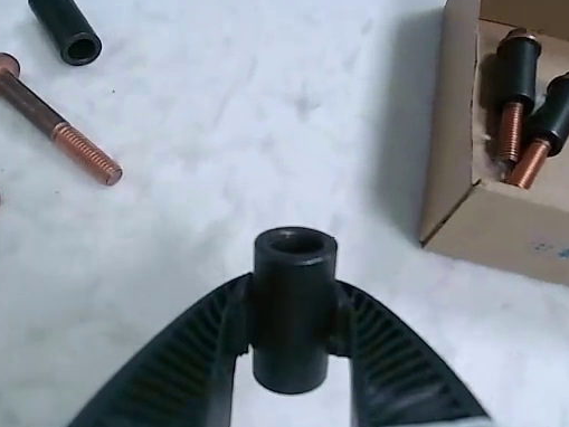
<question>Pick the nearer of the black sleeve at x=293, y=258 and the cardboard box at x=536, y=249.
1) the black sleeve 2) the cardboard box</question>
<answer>1</answer>
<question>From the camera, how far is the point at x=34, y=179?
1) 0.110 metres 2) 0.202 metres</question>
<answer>2</answer>
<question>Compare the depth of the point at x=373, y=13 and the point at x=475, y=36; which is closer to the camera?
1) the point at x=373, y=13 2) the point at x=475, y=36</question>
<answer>2</answer>
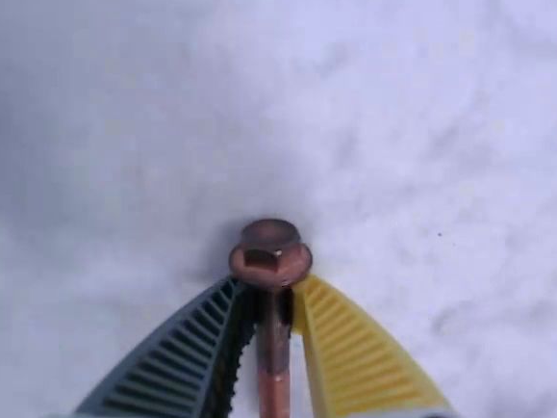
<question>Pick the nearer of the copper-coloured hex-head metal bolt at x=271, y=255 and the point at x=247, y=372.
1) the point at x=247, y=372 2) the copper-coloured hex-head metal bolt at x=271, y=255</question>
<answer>2</answer>
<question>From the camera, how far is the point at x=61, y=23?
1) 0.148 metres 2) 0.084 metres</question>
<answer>2</answer>
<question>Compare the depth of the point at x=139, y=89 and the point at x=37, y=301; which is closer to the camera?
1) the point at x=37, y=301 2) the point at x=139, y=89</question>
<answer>2</answer>
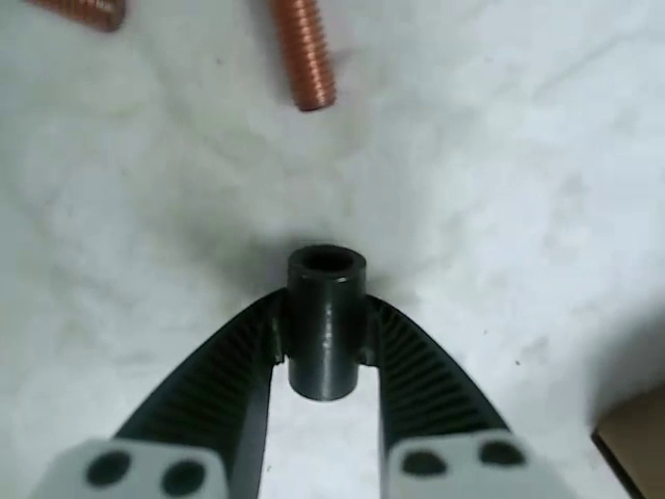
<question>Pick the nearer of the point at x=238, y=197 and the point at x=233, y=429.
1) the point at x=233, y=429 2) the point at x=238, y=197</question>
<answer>1</answer>
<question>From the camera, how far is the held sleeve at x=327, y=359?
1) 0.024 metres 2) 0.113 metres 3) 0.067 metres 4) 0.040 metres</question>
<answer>2</answer>
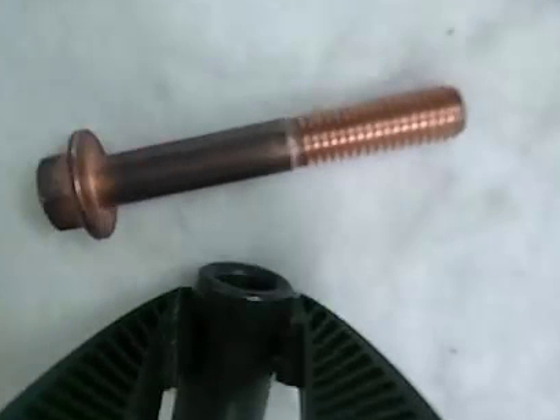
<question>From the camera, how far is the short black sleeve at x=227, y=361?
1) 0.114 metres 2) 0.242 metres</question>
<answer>1</answer>
